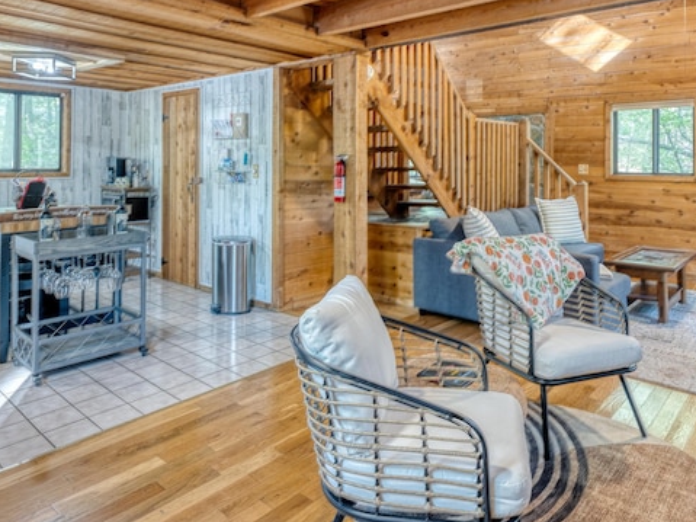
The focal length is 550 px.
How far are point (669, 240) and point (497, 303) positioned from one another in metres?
4.97

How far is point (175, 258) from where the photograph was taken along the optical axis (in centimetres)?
649

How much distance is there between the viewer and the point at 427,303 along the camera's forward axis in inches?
189

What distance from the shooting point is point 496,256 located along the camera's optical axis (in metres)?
2.42

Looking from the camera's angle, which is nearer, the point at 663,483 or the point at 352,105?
the point at 663,483

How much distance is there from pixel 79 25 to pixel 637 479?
4186mm

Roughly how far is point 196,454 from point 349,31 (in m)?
2.98

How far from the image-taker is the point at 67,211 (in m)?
3.91

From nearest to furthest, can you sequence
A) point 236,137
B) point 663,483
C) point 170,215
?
point 663,483 < point 236,137 < point 170,215

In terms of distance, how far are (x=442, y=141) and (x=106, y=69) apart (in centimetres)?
329

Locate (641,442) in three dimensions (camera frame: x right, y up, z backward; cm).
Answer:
(137, -85, -246)

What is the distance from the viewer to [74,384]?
11.2ft

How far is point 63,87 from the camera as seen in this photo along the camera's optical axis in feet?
21.5

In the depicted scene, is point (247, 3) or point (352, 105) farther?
point (352, 105)

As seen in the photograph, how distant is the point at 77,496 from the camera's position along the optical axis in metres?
2.22

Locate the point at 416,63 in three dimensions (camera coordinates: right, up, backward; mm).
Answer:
(635, 1819, -5035)

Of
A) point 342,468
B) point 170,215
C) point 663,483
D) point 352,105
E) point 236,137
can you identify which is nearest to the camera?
point 342,468

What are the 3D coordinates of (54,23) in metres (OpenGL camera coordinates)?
(-1.91, 1.55, -3.79)

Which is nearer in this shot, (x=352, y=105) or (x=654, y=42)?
(x=352, y=105)

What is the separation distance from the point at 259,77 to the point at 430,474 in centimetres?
454

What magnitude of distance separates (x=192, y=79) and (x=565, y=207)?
413cm

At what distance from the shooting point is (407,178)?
259 inches

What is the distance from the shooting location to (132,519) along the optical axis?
205 centimetres
